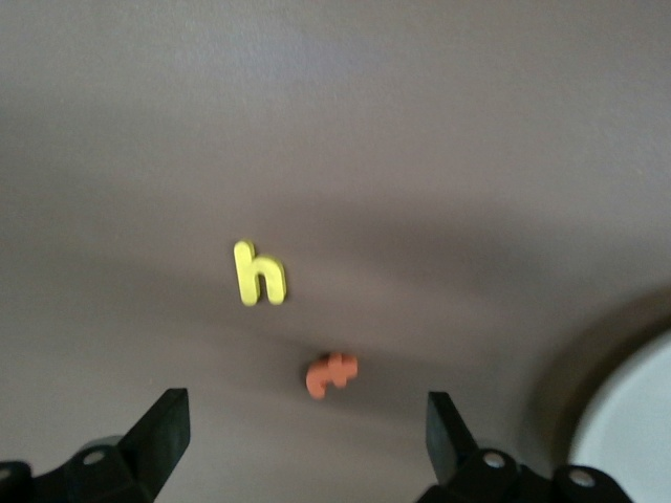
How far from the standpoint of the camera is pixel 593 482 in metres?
0.093

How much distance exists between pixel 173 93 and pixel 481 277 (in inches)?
7.03

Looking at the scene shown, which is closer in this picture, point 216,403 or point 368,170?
point 368,170

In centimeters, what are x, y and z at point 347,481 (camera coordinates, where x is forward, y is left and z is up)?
(25.0, -0.6, -14.2)

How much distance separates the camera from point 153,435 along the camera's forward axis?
0.119 meters

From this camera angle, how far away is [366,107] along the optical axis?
19.1cm

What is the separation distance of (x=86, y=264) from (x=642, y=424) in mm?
315

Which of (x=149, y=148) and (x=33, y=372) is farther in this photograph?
(x=33, y=372)

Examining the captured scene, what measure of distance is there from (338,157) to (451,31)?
75 mm

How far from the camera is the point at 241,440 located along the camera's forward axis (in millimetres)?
247

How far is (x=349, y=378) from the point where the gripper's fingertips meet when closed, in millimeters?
70

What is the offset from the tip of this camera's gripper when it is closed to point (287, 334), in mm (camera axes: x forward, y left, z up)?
(62, 17, 14)

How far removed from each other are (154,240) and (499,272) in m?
0.182

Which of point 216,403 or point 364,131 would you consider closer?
point 364,131

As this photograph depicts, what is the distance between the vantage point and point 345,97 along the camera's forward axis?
190mm

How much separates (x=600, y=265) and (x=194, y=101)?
217 mm

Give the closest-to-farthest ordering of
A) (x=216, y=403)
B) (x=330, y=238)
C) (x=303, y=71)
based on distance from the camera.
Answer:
(x=303, y=71) → (x=330, y=238) → (x=216, y=403)

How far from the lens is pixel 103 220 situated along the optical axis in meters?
0.215

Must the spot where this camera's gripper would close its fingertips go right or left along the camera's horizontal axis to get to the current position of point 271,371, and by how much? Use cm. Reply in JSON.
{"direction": "left", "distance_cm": 2.8}

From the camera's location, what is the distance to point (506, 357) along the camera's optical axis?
220 mm

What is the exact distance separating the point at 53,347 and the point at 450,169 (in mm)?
246

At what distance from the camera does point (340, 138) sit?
0.196 meters

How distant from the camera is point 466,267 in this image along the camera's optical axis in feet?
0.685

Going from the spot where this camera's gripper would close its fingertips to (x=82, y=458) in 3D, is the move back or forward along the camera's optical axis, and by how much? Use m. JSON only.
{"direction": "back", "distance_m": 0.062}

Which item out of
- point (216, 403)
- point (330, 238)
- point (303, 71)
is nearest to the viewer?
point (303, 71)

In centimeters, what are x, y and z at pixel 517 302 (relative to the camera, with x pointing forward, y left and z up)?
(21.1, -9.4, -2.6)

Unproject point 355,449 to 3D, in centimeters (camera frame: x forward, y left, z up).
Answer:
(24.3, -1.1, -11.8)
